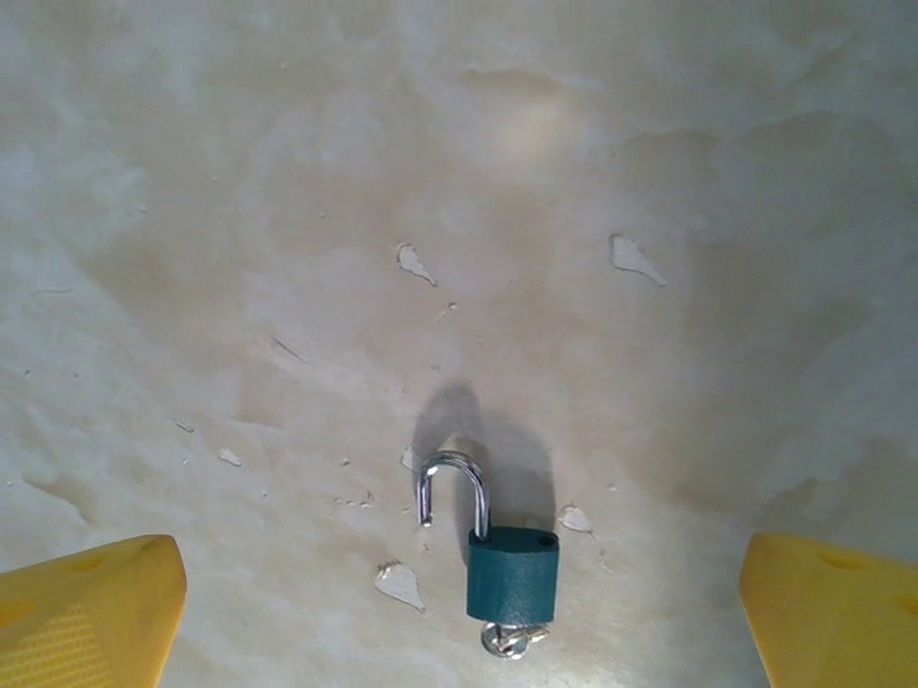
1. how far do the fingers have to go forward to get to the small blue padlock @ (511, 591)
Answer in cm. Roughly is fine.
4 cm
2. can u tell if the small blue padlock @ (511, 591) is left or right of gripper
right
